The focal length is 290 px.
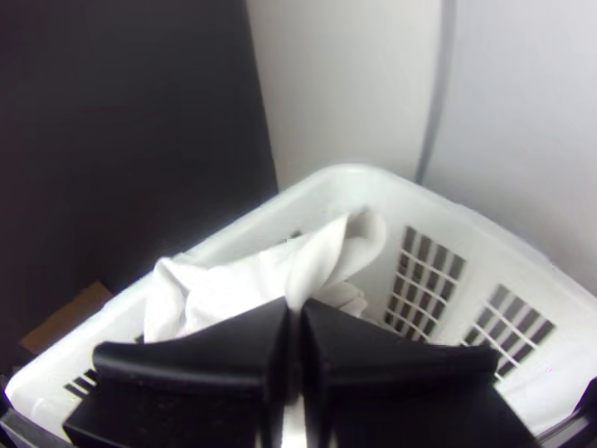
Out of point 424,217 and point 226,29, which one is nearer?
point 424,217

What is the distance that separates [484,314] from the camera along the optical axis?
257 mm

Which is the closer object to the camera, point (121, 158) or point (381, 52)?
point (381, 52)

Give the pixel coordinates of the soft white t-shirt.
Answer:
(231, 291)

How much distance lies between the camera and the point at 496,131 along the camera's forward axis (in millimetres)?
337

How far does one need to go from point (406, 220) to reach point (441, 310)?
0.413 feet

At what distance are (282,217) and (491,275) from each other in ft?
0.741

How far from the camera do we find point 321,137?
0.749 m

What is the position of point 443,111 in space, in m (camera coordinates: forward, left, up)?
(0.404, -0.239, 0.186)

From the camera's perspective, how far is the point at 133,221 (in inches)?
23.55

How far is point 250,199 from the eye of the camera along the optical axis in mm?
876

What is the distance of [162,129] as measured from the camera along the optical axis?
57.0cm

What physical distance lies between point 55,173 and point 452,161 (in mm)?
747

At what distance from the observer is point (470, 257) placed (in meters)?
0.251

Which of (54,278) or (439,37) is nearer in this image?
(439,37)

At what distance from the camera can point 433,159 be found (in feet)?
1.548

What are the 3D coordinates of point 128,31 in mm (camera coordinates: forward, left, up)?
(406, 340, 392)

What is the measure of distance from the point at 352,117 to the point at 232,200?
16.48 inches
